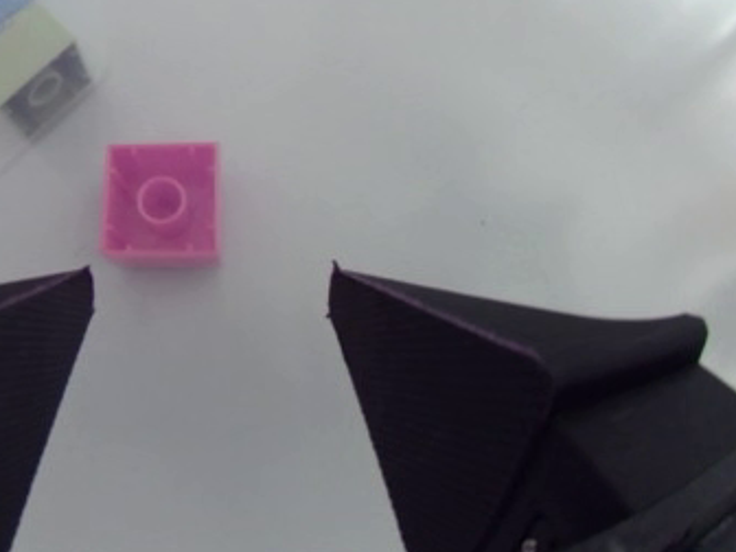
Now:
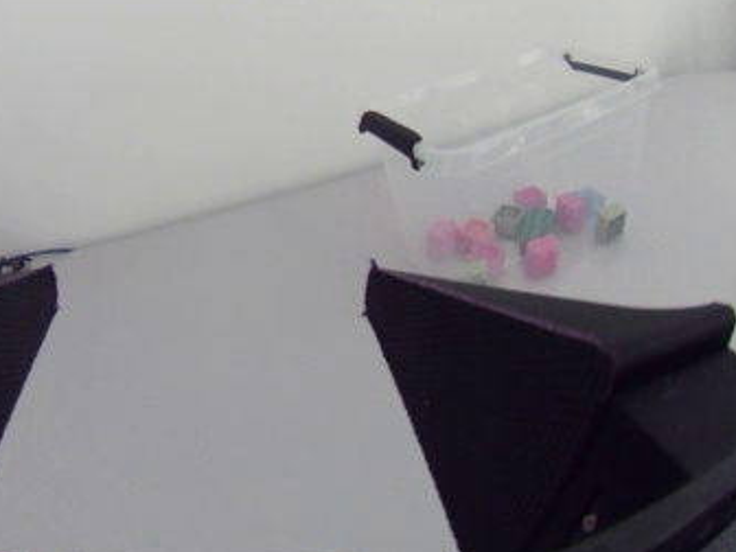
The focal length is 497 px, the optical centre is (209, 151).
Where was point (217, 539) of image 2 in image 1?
hidden
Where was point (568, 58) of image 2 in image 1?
hidden
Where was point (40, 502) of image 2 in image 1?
out of view
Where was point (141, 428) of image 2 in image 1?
out of view
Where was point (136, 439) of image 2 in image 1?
out of view
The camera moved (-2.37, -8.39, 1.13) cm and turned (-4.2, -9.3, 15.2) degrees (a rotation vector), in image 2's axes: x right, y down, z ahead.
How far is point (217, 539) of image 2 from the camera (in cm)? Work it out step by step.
Match in image 1: hidden, so can't triangulate
Depth ≈ 26.5 cm
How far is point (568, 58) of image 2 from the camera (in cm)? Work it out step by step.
Match in image 1: hidden, so can't triangulate
Depth ≈ 44.4 cm
